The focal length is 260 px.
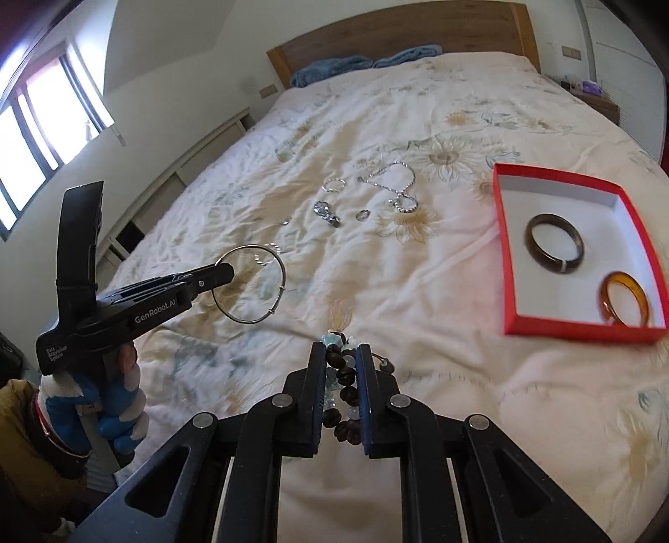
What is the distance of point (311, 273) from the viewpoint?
31.3cm

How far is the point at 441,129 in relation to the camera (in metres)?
0.429

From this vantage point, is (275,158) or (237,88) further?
(237,88)

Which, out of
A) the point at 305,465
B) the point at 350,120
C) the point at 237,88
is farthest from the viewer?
the point at 237,88

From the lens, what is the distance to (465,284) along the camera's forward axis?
0.745ft

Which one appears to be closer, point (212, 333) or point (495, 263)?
point (495, 263)

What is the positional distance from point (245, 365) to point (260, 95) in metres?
2.301

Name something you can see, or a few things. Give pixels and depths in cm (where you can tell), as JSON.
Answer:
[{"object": "floral bed cover", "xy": [418, 293], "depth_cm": 24.1}, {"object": "bangle", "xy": [251, 284]}]

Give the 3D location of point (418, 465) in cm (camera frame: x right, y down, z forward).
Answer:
(1.8, 4.2, 4.7)

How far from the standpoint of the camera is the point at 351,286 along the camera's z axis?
277mm

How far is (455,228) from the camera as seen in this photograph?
0.889 feet

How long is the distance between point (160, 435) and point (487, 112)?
2.698 ft

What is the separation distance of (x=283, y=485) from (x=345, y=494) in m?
0.050

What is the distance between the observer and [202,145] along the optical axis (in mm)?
1494

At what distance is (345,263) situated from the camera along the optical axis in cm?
29.8

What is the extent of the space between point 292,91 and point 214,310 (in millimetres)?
1519

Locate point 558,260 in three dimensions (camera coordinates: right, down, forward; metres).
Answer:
(0.215, -0.024, 0.186)

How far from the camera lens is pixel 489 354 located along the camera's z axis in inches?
6.99
